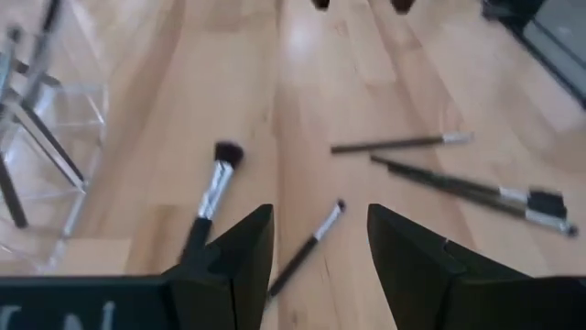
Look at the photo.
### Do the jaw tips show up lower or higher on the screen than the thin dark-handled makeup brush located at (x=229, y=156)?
lower

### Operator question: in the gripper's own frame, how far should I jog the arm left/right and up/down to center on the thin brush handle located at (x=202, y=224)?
0.069 metres to the left; 0.042 metres down

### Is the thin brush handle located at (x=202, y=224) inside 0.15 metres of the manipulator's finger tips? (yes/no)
yes

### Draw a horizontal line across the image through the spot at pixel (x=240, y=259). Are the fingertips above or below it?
above

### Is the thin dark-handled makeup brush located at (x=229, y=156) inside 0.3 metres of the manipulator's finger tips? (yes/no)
yes

